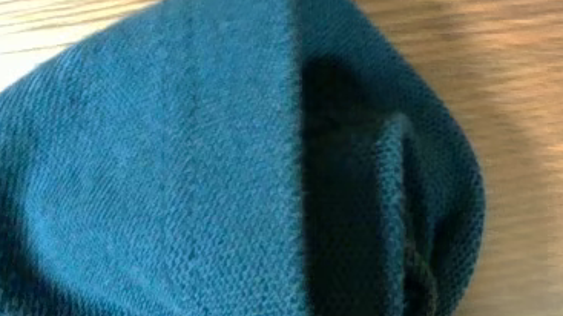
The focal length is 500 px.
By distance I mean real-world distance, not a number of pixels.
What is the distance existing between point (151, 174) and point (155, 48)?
0.023m

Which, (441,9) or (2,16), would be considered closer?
(441,9)

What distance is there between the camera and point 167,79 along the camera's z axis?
0.095m

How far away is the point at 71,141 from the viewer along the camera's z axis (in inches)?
4.05

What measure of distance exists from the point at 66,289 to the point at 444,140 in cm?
8.0

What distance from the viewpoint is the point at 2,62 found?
12.6 centimetres

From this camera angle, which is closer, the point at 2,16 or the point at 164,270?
the point at 164,270

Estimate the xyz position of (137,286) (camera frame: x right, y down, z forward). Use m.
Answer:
(-0.026, 0.024, 0.095)

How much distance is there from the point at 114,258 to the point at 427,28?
3.00 inches

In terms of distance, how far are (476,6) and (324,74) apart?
1.39 inches

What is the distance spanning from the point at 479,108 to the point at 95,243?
0.261 ft

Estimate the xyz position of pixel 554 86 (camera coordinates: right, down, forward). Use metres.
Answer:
(0.054, -0.014, 0.094)

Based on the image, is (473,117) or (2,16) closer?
(473,117)

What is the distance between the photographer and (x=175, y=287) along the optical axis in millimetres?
88

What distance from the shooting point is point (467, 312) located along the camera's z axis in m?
0.095

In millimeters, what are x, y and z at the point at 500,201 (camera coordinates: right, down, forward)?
(44, 9, 95)

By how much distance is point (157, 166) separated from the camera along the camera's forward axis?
94mm

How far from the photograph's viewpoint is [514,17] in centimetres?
9.7

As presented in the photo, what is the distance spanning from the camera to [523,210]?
0.094m

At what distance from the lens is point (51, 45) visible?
0.403 ft

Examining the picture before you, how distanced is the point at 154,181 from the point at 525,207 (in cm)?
7.2
